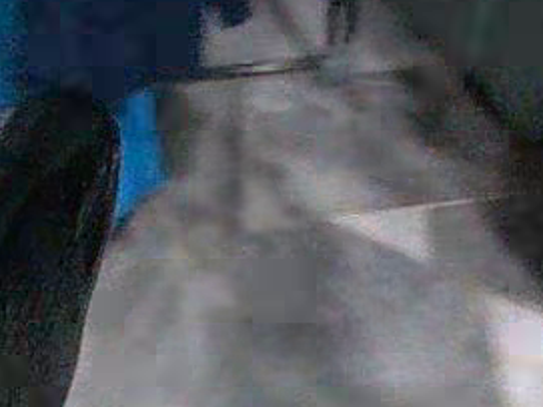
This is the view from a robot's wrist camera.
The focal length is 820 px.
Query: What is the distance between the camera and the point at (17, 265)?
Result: The range from the camera to the point at (17, 265) is 7.1 cm.
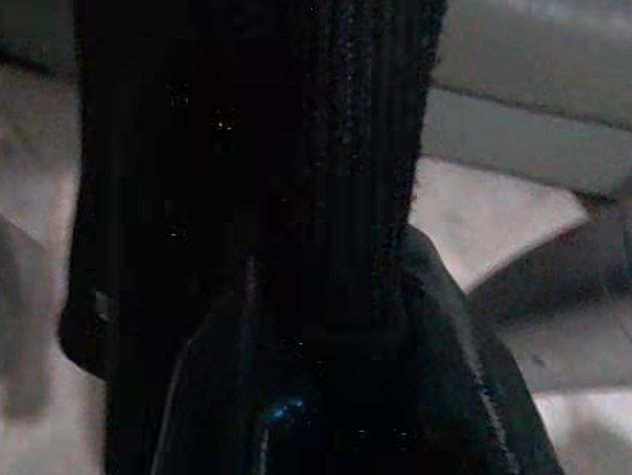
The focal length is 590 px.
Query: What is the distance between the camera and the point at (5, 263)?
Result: The range from the camera to the point at (5, 263) is 80.6 cm.
